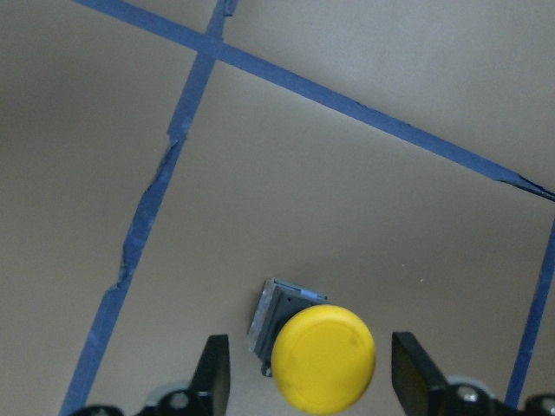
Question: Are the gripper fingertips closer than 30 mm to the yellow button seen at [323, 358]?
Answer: Yes

